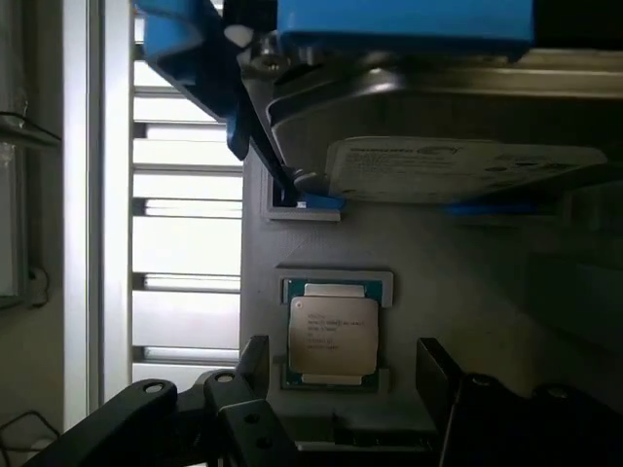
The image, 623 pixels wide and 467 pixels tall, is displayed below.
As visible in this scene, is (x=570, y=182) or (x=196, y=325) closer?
(x=570, y=182)

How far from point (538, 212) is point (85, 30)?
0.772 feet

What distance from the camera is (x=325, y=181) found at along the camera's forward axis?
126 mm

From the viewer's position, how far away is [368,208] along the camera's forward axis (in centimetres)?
19.3

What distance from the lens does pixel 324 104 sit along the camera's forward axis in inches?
2.19

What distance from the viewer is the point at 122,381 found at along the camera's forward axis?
0.206m

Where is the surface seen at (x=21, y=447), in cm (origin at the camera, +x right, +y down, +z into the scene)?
(-81.7, 59.2, 107.4)

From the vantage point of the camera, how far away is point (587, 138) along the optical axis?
67 millimetres

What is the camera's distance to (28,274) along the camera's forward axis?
976mm

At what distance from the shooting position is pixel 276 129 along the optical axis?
0.067m

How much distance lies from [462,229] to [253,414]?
0.481 feet

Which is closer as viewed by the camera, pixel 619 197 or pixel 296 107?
pixel 296 107

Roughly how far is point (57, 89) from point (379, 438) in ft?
3.817

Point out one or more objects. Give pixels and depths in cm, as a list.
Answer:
- hard drive (458, 164): 9.3 cm
- cpu (333, 337): 18.2 cm

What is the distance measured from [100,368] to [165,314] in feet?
0.156

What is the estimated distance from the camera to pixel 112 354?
207mm

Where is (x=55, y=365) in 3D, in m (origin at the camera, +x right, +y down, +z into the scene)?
(-0.709, 0.355, 1.055)

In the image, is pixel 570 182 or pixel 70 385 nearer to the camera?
pixel 570 182
